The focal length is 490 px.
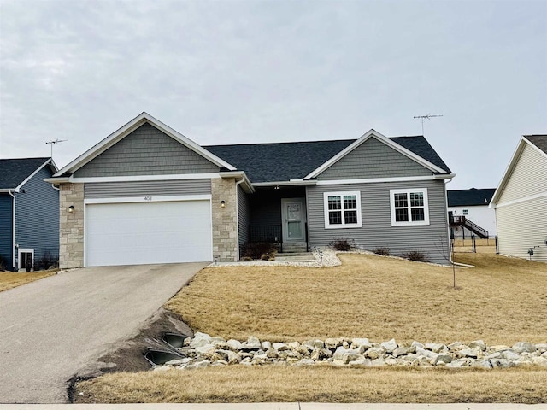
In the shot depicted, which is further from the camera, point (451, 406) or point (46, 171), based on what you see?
point (46, 171)

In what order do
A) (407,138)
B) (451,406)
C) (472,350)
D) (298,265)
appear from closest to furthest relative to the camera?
(451,406) < (472,350) < (298,265) < (407,138)

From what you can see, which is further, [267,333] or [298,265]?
[298,265]

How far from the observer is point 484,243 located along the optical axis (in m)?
44.1

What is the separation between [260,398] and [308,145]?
22.0 m

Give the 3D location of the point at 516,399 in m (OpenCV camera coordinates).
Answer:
(2.76, 2.20, 5.59)

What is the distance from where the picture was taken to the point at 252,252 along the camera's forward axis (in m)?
19.7

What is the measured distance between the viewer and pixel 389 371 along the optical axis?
23.3 ft

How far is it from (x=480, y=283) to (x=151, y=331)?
36.5 ft

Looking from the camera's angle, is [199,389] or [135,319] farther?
[135,319]

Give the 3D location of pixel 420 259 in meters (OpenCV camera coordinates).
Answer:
(6.22, 2.29, 20.83)

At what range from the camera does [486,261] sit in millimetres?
23828

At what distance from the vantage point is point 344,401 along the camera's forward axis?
18.2 ft

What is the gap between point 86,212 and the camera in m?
18.5

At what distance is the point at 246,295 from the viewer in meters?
12.6

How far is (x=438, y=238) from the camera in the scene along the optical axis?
2108 centimetres

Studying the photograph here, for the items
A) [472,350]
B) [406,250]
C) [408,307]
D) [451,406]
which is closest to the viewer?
[451,406]

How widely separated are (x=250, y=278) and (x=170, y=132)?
23.3 ft

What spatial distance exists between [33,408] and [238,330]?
539 cm

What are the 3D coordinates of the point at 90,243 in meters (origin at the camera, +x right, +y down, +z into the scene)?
(-6.80, 1.44, 18.30)

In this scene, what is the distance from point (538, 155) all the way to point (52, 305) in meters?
22.3

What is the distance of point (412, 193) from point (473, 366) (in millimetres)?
14527

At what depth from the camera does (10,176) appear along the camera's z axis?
84.2ft
